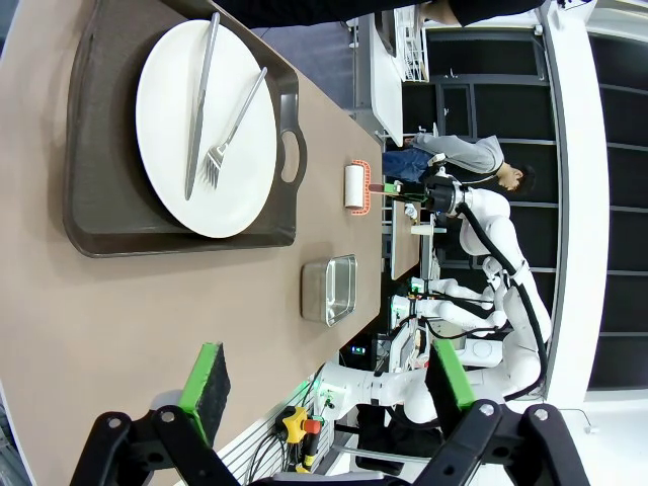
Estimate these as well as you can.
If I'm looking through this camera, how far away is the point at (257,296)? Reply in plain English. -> The point at (257,296) lies at roughly 53.0 cm from the camera.
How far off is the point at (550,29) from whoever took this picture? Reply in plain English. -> The z-distance from the camera to the point at (550,29) is 345.4 cm.
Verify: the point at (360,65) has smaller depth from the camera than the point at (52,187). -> No.
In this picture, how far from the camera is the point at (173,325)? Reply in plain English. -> From where the picture was taken, the point at (173,325) is about 37.0 cm away.
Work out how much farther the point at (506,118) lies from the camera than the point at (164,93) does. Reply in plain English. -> The additional distance from the camera to the point at (506,118), beyond the point at (164,93), is 381.3 cm.
